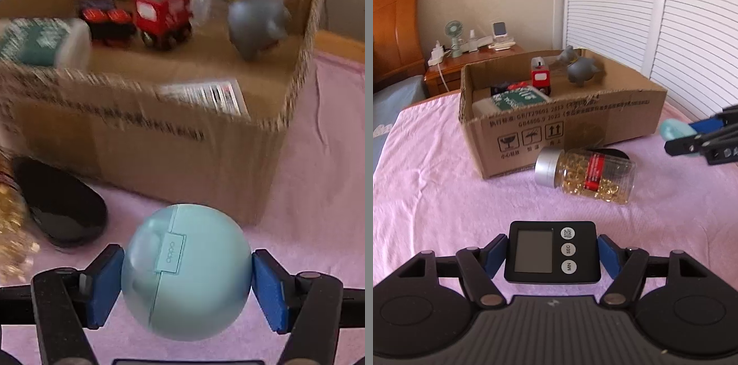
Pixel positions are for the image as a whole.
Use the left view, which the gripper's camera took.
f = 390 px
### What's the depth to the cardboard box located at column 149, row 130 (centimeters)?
18.6 cm

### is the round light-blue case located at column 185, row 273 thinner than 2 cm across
No

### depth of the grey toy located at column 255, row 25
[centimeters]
28.2 cm

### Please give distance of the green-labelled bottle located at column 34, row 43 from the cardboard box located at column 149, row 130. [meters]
0.126 m

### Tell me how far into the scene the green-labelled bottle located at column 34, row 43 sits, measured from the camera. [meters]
0.245 m

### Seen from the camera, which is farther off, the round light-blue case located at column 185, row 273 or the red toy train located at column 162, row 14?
The red toy train

